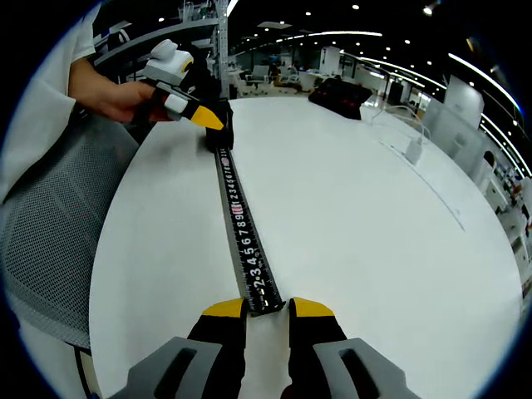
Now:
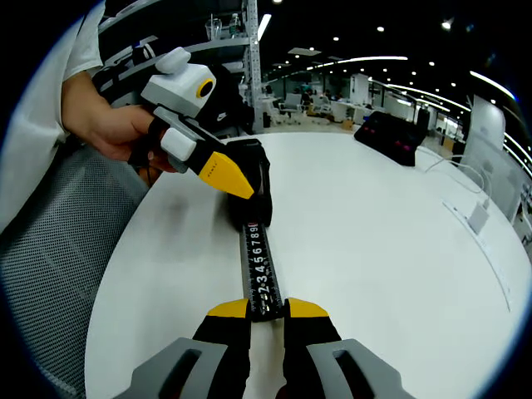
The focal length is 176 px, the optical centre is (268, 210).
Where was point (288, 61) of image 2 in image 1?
[256, 34]
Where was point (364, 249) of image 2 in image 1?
[300, 159]
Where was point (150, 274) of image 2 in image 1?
[152, 187]
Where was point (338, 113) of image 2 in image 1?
[306, 83]
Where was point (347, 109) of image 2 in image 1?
[315, 79]
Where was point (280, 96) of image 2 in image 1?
[247, 68]
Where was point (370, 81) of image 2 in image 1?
[341, 54]
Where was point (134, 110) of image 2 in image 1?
[139, 85]
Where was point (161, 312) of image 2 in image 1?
[163, 203]
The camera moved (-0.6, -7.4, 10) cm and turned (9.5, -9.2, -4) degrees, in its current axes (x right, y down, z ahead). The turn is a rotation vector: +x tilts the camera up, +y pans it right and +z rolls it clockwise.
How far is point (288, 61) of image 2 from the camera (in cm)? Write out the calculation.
Match in image 1: (256, 34)
Lens distortion: too large to triangulate
Depth ≈ 399.2 cm
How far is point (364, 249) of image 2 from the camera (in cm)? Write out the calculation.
Match in image 1: (300, 159)
Lens distortion: too large to triangulate
Depth ≈ 16.9 cm
